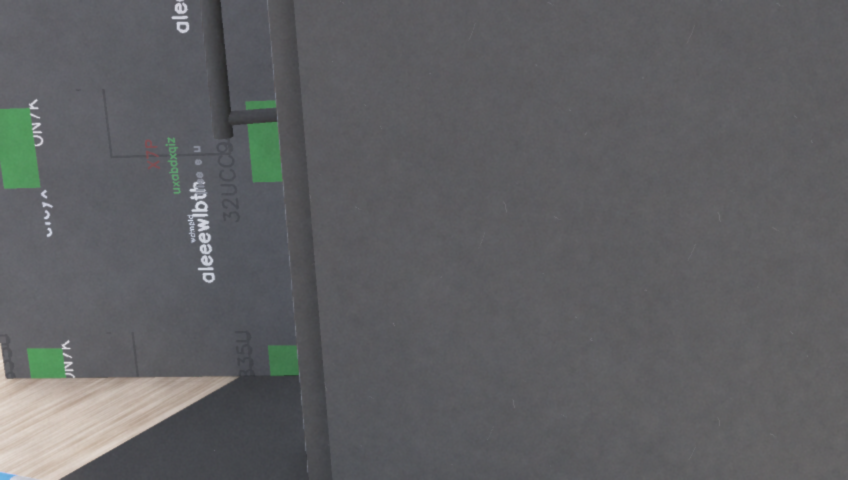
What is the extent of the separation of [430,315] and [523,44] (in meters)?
0.137

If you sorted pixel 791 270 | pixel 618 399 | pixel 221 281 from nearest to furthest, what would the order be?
pixel 791 270 → pixel 618 399 → pixel 221 281

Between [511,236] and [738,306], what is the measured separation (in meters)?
0.104

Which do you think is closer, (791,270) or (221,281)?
(791,270)

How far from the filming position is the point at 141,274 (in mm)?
1037

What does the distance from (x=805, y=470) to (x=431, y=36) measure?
0.250 m

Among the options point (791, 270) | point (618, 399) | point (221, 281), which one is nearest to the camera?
point (791, 270)

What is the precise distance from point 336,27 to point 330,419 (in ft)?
0.633

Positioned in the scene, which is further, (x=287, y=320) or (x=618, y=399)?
(x=287, y=320)

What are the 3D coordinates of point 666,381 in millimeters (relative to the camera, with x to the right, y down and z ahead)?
(108, 63, 700)

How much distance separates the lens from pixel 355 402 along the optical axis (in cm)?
75.8

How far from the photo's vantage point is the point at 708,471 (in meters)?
0.706

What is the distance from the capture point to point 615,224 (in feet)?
2.248

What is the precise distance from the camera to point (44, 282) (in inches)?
41.19

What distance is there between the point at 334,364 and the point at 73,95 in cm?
34.2

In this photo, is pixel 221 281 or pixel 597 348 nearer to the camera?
pixel 597 348

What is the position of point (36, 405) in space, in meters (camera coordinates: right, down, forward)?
(-0.253, 0.108, 1.030)

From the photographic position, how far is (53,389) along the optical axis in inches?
41.50

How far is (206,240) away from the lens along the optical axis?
1025 mm

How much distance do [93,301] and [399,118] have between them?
16.22 inches

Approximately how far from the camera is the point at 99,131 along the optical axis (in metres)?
1.009

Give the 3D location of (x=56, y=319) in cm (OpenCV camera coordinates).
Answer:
(-24.5, 5.3, 105.4)

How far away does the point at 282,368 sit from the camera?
3.437 ft
